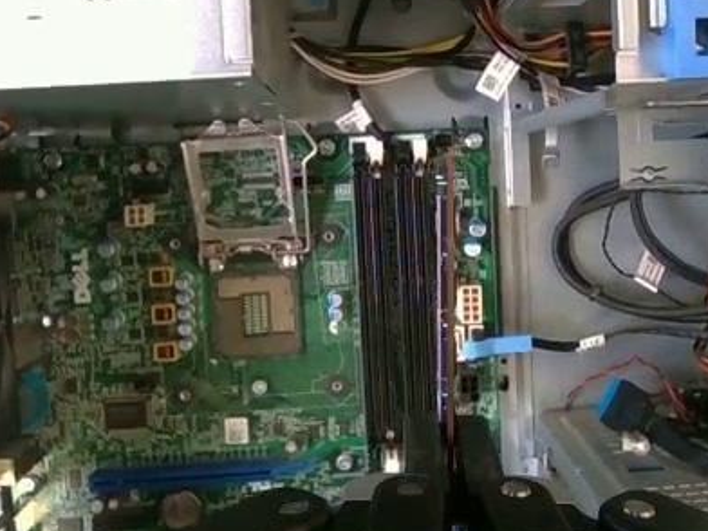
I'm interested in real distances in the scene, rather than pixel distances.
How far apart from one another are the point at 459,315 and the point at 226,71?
185mm

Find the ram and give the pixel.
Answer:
(452, 316)

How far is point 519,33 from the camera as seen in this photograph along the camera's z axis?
0.325 metres

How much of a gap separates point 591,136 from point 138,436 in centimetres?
27.3

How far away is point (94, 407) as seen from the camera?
0.363m

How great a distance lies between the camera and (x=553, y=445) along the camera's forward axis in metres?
0.342

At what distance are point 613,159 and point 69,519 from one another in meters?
0.327

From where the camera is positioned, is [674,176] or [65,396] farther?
[65,396]

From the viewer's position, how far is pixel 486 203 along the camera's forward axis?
1.141 feet

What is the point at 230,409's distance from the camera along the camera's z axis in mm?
362

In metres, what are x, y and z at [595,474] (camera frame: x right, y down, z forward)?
(0.101, 0.087, 0.297)

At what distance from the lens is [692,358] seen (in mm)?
362

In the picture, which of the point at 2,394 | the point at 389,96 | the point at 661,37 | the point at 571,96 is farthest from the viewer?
the point at 389,96

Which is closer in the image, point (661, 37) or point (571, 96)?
point (661, 37)

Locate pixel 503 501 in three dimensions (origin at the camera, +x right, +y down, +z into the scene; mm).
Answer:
(24, 37, 114)

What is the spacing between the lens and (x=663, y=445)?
300 millimetres

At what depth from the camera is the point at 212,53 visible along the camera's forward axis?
0.203m

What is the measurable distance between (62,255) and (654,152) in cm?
28.1
